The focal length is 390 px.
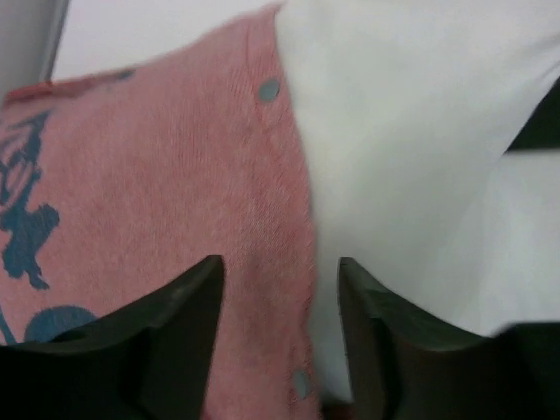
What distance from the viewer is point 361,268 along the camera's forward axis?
12.3 cm

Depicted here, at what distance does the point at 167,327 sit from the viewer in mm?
86

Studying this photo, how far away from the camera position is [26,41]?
494 mm

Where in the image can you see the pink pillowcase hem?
[272, 195]

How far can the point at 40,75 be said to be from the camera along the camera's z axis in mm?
497

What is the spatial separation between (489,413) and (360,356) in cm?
5.7

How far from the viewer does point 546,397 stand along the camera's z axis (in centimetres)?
3.0

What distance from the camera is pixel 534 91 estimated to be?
145 millimetres

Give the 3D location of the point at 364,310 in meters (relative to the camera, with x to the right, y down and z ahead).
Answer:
(0.020, 0.024, 0.090)

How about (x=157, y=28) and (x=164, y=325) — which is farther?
(x=157, y=28)

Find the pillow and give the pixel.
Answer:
(402,105)

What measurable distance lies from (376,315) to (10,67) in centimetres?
57.3

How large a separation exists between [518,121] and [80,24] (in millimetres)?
474

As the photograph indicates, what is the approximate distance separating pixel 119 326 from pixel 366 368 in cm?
5.4

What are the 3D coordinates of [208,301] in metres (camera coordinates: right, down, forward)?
(-0.023, 0.029, 0.125)

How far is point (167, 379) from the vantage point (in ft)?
0.282

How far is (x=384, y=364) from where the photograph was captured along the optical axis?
67 millimetres

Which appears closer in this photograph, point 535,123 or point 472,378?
point 472,378
